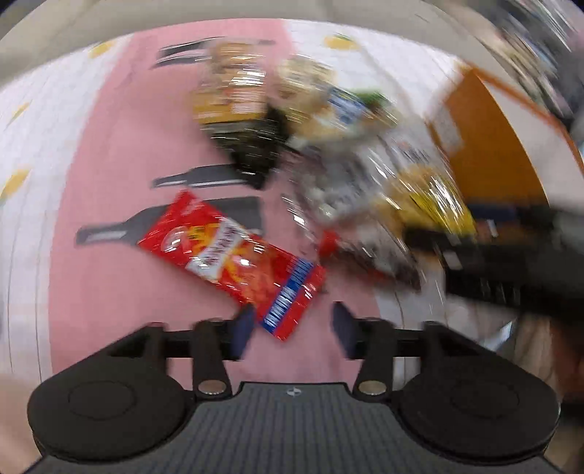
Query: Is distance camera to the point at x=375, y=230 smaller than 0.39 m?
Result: yes
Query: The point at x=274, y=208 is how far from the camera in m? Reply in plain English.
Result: Depth: 0.232 m.
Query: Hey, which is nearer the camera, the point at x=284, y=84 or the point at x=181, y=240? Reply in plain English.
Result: The point at x=181, y=240 is nearer the lens.
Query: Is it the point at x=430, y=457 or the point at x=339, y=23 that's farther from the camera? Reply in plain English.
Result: The point at x=339, y=23 is the farther one.
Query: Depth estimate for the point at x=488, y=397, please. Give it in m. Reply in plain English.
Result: Roughly 0.046 m.
